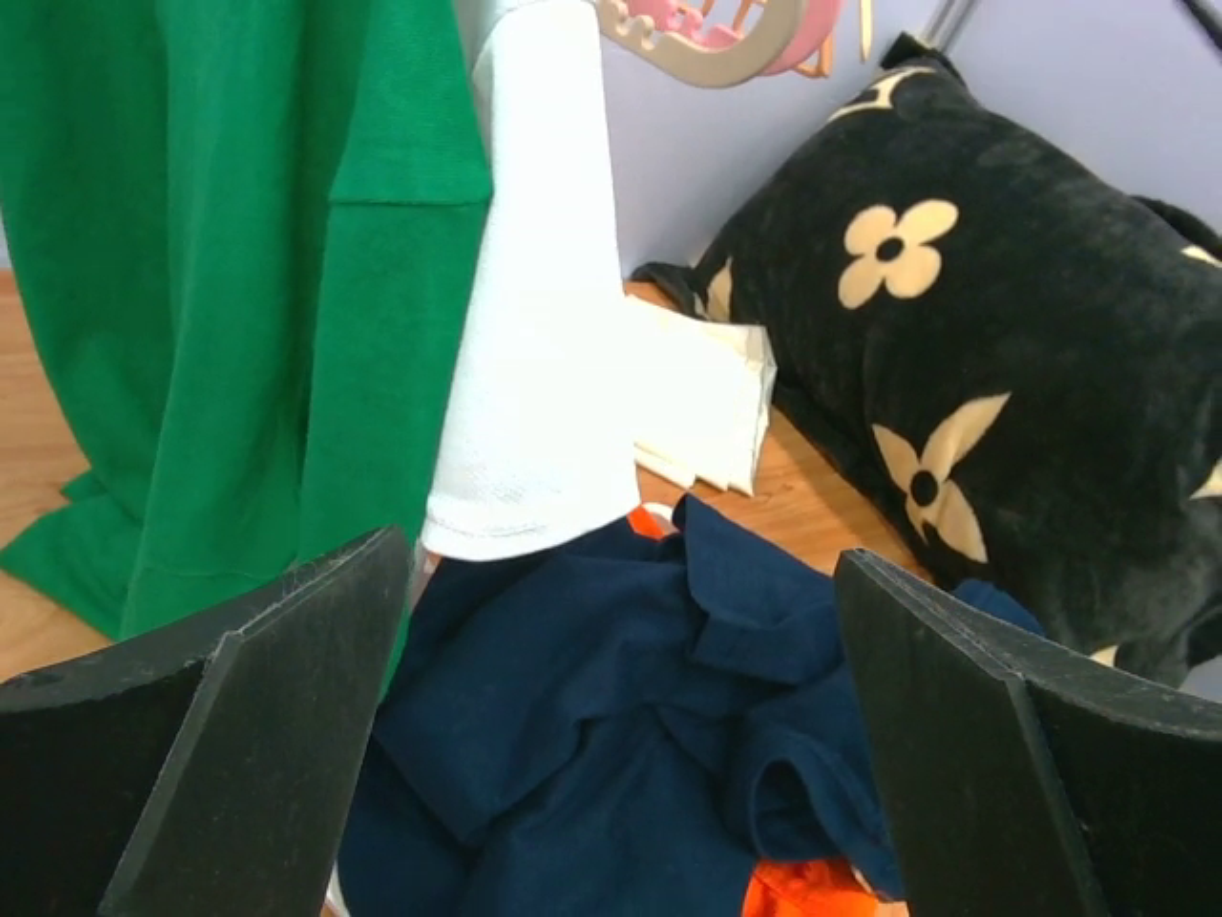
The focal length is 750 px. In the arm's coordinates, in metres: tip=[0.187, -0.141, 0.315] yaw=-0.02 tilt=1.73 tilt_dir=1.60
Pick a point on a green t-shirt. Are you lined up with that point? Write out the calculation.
Green t-shirt: at (249, 186)
Spot straight below the gripper: (452, 885)
Gap right in the picture ≈ -0.109 m
Gap up in the picture ≈ 0.097 m
Picture right, in the arm's axes = (cos(yaw), sin(yaw)) = (cos(-0.02), sin(-0.02)) = (1.000, -0.020)
Picture up, in the arm's axes = (-sin(yaw), cos(yaw)) = (0.020, 1.000)
Move = gap right * picture right + gap up * picture up = -0.109 * (1.000, -0.020) + 0.097 * (0.020, 1.000) = (-0.107, 0.099) m
Target = tip + move = (0.187, -0.141) + (-0.107, 0.099) = (0.080, -0.042) m
Distance to move = sqrt((-0.107)^2 + 0.099^2) = 0.146 m
Lined up (within 0.02 m)? 0.146 >= 0.02, so no
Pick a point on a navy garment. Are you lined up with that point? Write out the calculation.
Navy garment: at (617, 725)
Spot straight below the gripper: (452, 885)
Gap right in the picture ≈ 0.049 m
Gap up in the picture ≈ 0.055 m
Picture right, in the arm's axes = (cos(yaw), sin(yaw)) = (cos(-0.02), sin(-0.02)) = (1.000, -0.020)
Picture up, in the arm's axes = (-sin(yaw), cos(yaw)) = (0.020, 1.000)
Move = gap right * picture right + gap up * picture up = 0.049 * (1.000, -0.020) + 0.055 * (0.020, 1.000) = (0.050, 0.054) m
Target = tip + move = (0.187, -0.141) + (0.050, 0.054) = (0.237, -0.087) m
Distance to move = sqrt(0.050^2 + 0.054^2) = 0.074 m
Lined up (within 0.02 m)? 0.074 >= 0.02, so no
